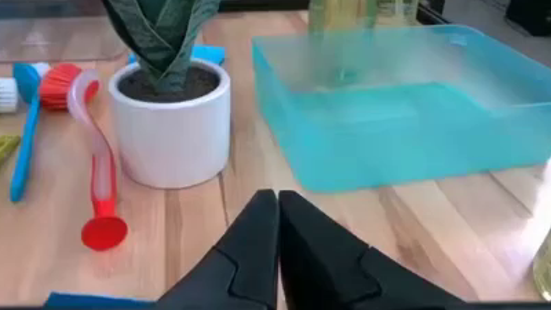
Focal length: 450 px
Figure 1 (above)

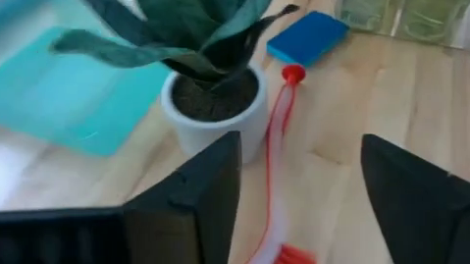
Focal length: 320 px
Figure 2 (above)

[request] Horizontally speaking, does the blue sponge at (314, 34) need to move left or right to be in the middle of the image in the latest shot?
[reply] left
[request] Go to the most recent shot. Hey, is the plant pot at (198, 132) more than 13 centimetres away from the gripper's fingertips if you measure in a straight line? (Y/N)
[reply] Y
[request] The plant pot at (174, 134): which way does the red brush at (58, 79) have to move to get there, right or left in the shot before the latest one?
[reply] right
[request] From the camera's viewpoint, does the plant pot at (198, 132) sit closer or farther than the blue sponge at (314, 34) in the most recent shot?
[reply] closer
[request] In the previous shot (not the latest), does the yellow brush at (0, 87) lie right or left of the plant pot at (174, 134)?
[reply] left
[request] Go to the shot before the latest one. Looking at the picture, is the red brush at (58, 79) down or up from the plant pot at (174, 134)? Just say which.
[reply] up
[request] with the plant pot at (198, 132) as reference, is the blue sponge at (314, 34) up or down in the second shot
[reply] up
